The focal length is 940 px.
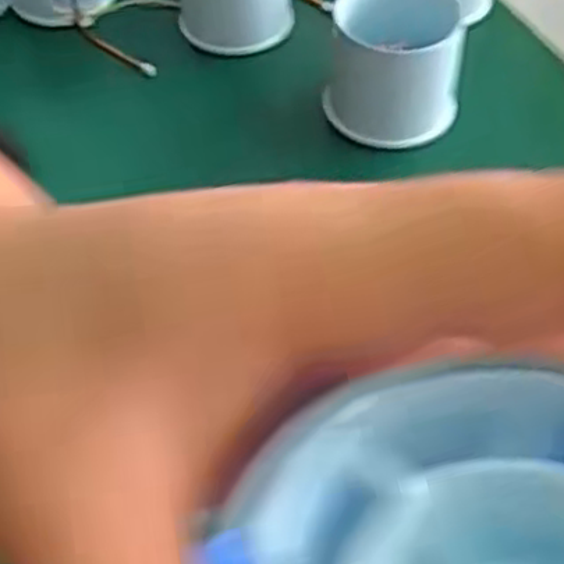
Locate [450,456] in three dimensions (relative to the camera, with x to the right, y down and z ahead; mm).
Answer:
(17, 18, 104)

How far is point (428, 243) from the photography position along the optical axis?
10.9cm

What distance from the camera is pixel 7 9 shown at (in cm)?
47.0

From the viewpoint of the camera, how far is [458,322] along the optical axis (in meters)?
0.109

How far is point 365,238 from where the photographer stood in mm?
110

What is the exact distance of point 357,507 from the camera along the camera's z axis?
0.102m

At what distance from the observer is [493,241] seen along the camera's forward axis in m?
0.106

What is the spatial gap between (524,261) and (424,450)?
2.3 centimetres

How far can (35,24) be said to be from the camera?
1.527 ft

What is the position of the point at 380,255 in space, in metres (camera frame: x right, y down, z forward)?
(0.011, -0.003, 0.110)

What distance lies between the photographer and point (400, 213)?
0.359 ft

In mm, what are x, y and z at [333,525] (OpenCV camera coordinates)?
(5, 25, 101)

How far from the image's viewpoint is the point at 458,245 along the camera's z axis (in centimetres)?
10.8

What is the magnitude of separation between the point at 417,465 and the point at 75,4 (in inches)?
16.13
